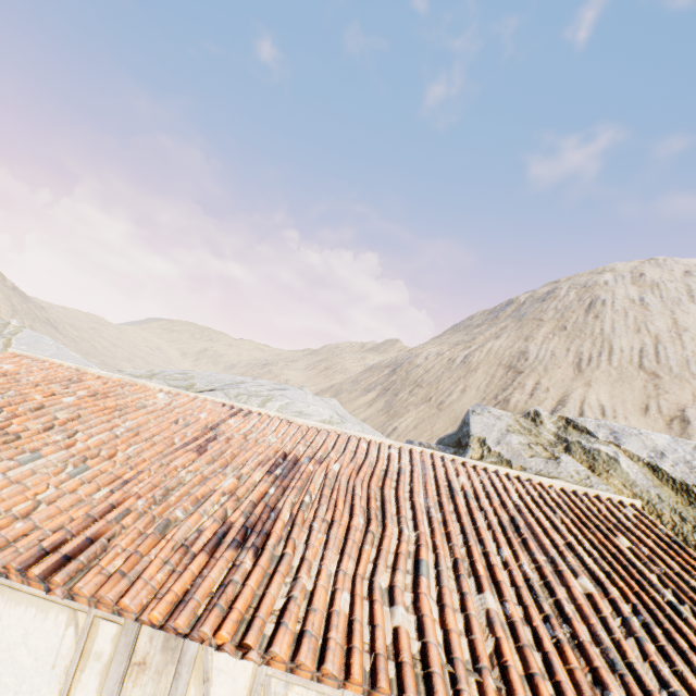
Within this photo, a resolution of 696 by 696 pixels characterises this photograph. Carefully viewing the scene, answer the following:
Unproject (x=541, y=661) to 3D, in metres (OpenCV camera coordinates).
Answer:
(1.50, 2.44, 2.70)

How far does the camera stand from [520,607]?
319 centimetres

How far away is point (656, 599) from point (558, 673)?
195 centimetres

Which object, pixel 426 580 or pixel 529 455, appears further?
pixel 529 455

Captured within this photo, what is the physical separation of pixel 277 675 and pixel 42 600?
242cm

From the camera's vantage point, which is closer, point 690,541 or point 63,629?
point 63,629

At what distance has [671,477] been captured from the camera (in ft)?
35.5

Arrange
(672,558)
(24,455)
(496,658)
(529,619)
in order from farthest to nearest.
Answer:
(672,558), (24,455), (529,619), (496,658)

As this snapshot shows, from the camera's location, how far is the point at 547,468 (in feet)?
39.3

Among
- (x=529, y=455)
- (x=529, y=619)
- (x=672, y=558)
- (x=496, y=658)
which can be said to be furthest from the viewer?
(x=529, y=455)

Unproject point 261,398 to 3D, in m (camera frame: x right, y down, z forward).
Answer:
(-4.44, 2.60, 17.88)

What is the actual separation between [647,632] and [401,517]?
238cm

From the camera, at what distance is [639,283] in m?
56.4

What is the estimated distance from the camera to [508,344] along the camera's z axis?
51812 millimetres

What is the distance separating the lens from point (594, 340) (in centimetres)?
4447

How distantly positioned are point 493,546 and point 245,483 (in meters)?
3.00

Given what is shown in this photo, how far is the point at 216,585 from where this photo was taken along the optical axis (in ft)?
9.24

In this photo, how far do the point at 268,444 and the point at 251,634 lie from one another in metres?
3.11

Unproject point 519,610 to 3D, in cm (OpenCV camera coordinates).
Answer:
(155, 238, 316)

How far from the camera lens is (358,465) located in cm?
527

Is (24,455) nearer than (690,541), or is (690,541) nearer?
(24,455)

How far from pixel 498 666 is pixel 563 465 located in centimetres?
1143

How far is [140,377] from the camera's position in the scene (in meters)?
17.4
